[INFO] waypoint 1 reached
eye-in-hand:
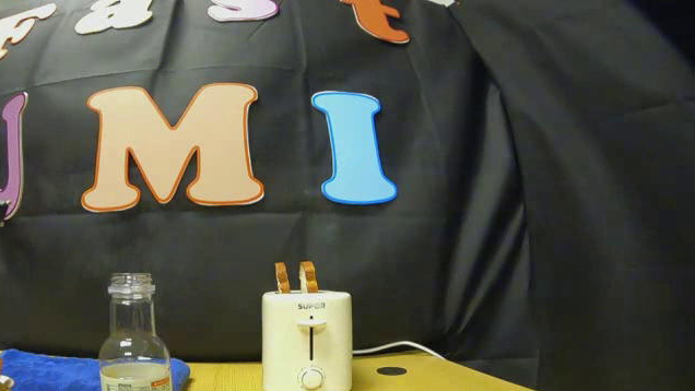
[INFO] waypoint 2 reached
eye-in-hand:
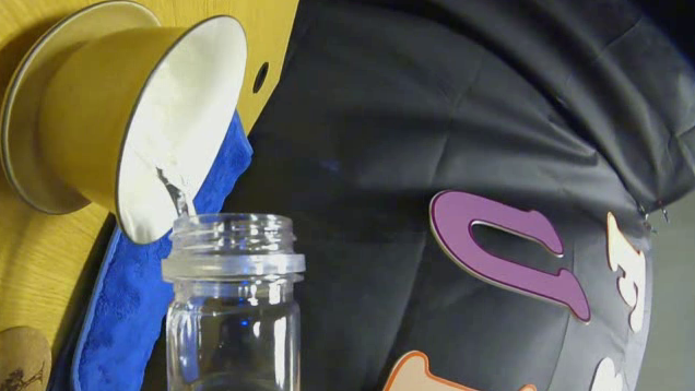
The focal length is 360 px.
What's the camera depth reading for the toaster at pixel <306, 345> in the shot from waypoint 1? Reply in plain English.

The camera is 0.392 m from the toaster at pixel <306, 345> in the shot from waypoint 1.

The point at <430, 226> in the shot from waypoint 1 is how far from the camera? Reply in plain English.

I'd say 0.710 m.

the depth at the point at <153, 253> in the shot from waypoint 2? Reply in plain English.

About 0.246 m.

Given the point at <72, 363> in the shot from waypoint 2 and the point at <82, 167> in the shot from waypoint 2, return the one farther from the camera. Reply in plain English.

Looks like the point at <72, 363> in the shot from waypoint 2.

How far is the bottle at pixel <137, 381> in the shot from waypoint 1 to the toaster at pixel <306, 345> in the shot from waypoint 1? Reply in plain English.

Looks like 0.243 m.

